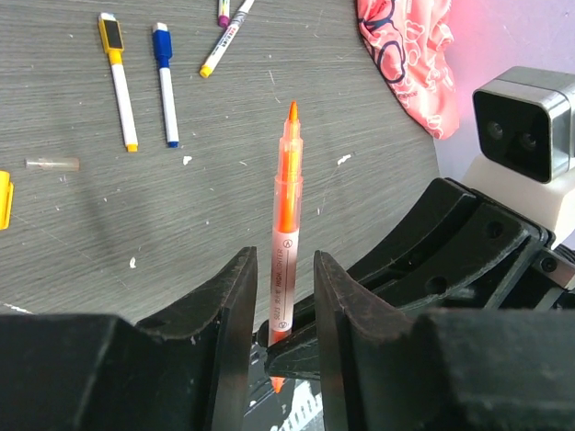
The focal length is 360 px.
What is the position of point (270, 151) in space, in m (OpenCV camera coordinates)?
(-0.019, -0.073, 0.412)

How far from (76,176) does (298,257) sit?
248mm

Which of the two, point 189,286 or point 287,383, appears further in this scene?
point 287,383

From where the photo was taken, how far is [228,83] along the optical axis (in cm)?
37.9

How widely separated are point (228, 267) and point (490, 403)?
9.7 centimetres

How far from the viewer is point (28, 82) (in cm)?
26.1

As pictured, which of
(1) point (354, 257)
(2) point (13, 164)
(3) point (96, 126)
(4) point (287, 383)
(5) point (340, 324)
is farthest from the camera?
(1) point (354, 257)

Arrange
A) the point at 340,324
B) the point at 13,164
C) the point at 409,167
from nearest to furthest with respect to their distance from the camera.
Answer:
the point at 340,324 < the point at 13,164 < the point at 409,167

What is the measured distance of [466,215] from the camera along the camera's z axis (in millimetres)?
170

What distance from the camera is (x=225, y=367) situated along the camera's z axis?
0.080 meters

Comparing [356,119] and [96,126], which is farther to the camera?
[356,119]

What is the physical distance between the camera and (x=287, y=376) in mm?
159

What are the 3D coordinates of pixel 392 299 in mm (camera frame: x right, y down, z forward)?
(46, 37, 157)

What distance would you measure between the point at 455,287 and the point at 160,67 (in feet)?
0.992

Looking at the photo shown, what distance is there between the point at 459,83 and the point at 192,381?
0.766 m

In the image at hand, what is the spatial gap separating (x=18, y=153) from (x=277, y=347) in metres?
0.235

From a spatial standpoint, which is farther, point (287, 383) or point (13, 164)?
point (287, 383)

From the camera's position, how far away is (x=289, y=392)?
1.337 ft

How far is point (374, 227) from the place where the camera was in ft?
1.774

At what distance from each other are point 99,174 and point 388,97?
46.0 centimetres

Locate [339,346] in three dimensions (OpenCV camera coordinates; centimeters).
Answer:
(1.1, 2.8, 7.7)

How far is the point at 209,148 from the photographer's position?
360mm

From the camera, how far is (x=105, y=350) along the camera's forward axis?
3.5 centimetres
